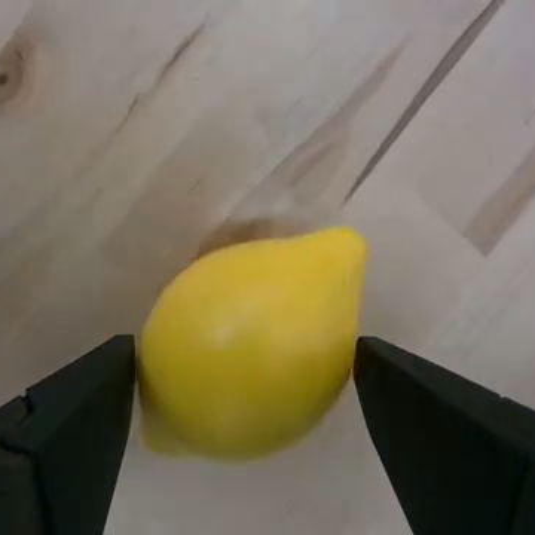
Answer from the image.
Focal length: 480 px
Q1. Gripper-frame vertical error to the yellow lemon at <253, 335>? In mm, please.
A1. 11 millimeters up in the wrist view.

